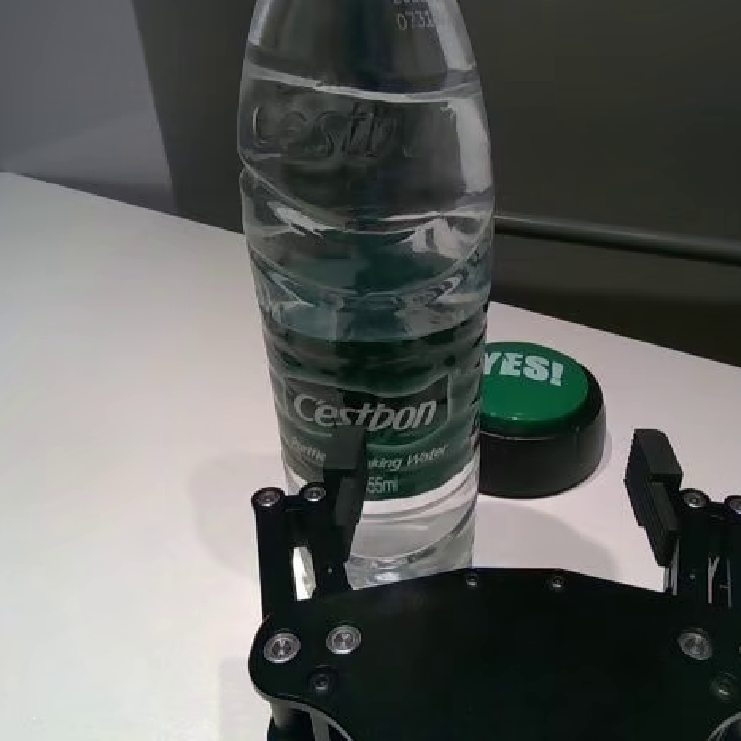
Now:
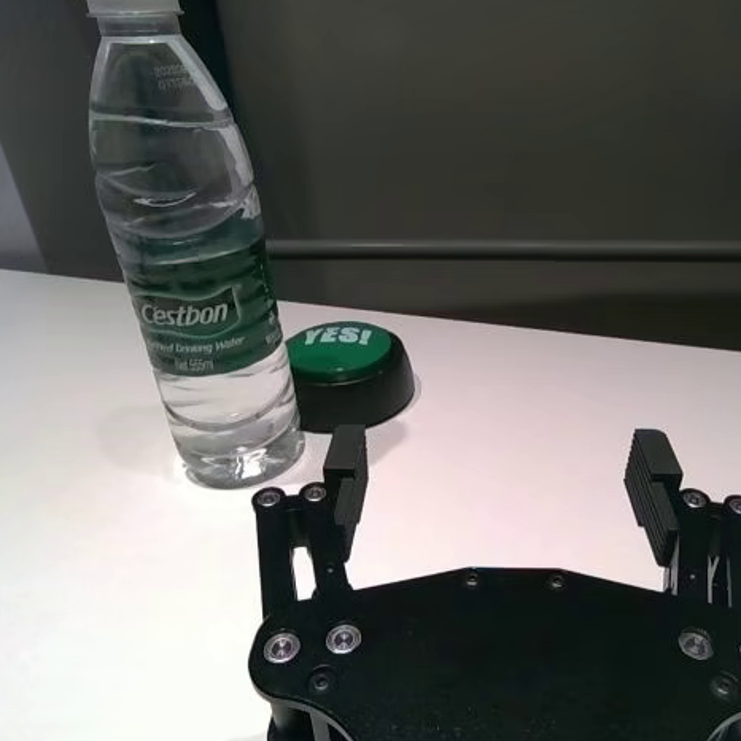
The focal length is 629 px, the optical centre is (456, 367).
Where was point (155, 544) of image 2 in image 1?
hidden
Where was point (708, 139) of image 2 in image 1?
out of view
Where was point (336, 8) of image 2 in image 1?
out of view
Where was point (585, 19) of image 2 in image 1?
out of view
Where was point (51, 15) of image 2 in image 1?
out of view
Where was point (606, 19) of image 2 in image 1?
out of view
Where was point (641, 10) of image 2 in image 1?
out of view
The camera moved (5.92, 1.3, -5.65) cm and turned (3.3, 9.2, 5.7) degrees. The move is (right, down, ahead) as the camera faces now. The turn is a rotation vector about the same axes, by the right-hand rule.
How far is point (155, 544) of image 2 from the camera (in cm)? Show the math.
In image 1: hidden, so can't triangulate
Depth: about 29.4 cm
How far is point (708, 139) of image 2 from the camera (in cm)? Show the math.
In image 1: out of view, so can't triangulate
Depth: about 68.1 cm
